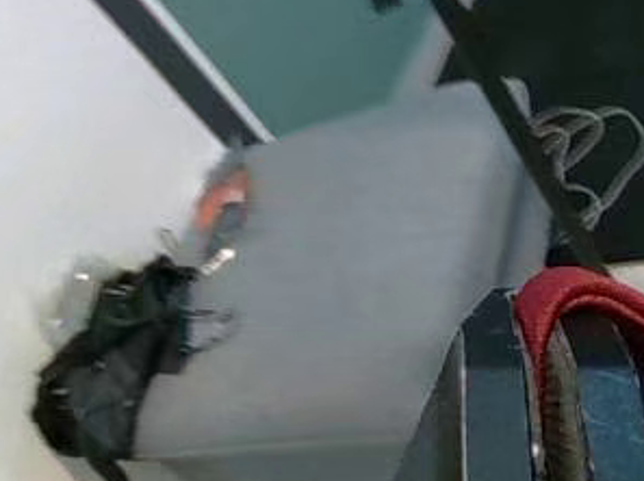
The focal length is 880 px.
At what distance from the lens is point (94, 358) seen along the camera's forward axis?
107.1cm

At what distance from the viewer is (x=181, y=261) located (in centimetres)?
119.4

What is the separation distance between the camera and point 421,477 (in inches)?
3.10

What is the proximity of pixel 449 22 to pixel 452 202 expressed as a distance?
1.366 feet

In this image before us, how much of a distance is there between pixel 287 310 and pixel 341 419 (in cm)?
16.5

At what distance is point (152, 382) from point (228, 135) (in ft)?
1.499

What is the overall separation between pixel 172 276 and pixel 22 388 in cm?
22.0

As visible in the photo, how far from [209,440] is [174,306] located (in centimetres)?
18.7

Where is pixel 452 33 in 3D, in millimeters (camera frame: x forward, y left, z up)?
(541, -83, 132)

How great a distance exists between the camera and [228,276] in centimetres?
110.4

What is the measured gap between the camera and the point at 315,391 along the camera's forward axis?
2.925 ft

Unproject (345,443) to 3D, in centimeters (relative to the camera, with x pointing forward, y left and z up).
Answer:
(88.3, -2.6, -20.0)

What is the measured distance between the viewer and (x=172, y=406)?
3.318 ft

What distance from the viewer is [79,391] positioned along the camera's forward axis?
3.480ft

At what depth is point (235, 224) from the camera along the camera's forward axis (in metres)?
1.161

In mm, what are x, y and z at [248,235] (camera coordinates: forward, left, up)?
(1141, 90, 9)

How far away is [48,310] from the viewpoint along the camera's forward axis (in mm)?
1146
